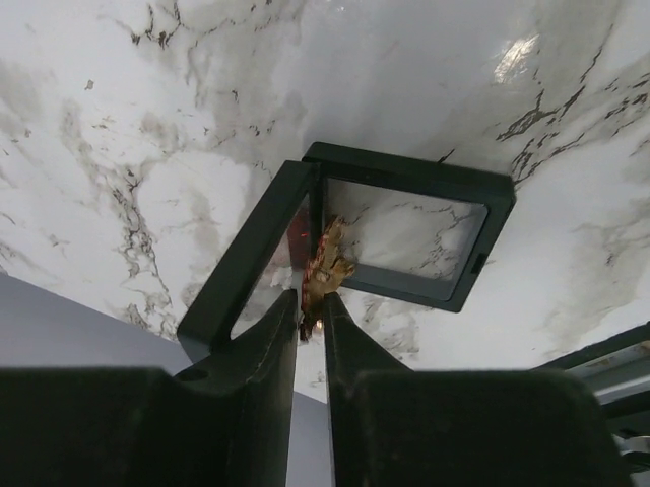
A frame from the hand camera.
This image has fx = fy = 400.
- Say the depth of the point at 317,186. Use centimeters. Leave out the unit.
= 13.7
- How far back from the lens is the open black display box @ 406,167 in centimeters? Leave out the unit.
= 13.1
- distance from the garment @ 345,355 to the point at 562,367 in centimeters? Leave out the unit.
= Not in the image
- what depth is the point at 142,345 at
Use centimeters. Leave out the unit.
= 33.5
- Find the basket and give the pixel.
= No basket in this image
